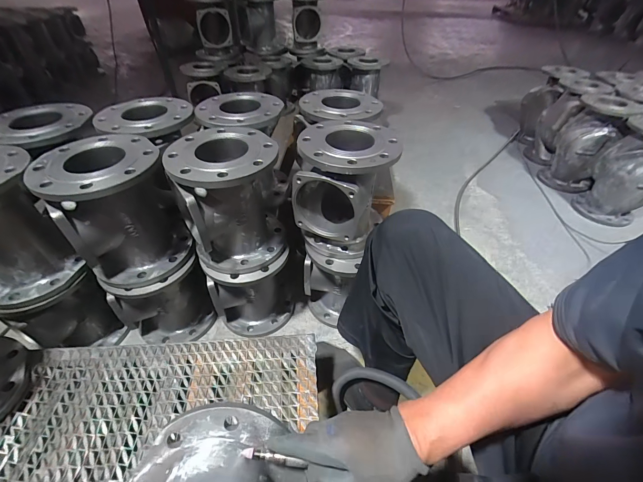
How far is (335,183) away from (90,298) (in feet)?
2.213

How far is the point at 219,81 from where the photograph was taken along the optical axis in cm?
139.6

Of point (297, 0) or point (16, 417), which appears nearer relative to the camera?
point (16, 417)

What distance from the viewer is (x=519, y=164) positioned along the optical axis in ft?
5.225

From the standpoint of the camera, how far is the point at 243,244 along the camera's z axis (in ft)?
2.280

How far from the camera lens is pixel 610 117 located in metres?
1.233

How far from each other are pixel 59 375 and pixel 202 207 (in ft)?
1.363

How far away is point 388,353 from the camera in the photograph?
549 mm

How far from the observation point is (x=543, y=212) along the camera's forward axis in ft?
4.228

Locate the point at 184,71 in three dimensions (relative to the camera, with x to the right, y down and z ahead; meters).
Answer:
(-0.627, -0.777, 1.402)

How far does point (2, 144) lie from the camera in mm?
604

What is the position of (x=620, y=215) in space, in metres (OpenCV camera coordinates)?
(1.198, -0.102, 1.224)

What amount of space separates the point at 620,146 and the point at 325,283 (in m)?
1.236

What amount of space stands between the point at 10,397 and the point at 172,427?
401 mm

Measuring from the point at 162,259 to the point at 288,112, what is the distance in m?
1.289

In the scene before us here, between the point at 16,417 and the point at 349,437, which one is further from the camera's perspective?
the point at 16,417

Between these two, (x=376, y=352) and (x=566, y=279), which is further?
(x=566, y=279)

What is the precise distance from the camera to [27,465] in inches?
18.74

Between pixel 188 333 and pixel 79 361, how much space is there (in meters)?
0.273

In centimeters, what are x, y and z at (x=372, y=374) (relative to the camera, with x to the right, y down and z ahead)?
(9.9, 26.1, 59.6)

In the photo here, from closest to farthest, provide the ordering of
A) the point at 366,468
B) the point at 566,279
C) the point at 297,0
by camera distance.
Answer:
1. the point at 366,468
2. the point at 566,279
3. the point at 297,0

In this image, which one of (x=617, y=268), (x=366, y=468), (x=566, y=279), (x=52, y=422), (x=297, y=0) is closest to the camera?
(x=617, y=268)

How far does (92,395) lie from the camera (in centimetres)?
55.1
